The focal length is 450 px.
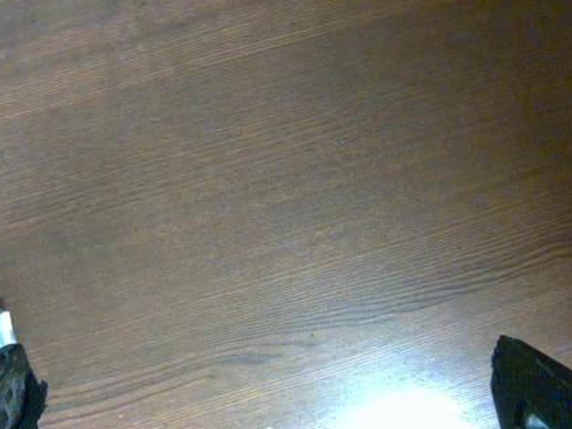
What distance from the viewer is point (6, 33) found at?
1.247 ft

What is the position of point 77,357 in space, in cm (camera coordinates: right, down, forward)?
(-18.2, 12.5, 37.4)

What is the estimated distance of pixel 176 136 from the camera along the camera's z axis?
399mm

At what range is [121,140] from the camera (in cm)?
39.1

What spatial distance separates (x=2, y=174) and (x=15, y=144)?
3.0 centimetres

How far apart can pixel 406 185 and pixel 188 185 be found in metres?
0.20

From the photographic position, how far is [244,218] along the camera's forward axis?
0.41m

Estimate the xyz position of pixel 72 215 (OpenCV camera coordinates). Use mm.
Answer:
(-191, 1, 380)

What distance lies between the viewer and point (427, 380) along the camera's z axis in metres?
0.42

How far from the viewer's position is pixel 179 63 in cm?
40.4

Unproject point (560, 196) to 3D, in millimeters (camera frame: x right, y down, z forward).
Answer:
(265, -18, 455)

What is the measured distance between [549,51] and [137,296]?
46.4 cm

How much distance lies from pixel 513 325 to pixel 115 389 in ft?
1.22

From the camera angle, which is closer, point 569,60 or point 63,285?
point 63,285

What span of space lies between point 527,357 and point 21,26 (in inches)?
18.05

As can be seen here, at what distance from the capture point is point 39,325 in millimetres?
371

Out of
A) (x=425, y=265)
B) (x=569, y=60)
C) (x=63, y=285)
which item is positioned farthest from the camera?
(x=569, y=60)

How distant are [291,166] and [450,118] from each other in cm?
16.3

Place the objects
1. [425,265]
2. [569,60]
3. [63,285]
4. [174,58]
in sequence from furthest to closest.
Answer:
[569,60]
[425,265]
[174,58]
[63,285]

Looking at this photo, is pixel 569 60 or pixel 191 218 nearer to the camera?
pixel 191 218

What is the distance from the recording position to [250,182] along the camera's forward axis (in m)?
0.41

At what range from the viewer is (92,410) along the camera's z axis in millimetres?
374

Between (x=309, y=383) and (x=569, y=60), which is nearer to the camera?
(x=309, y=383)
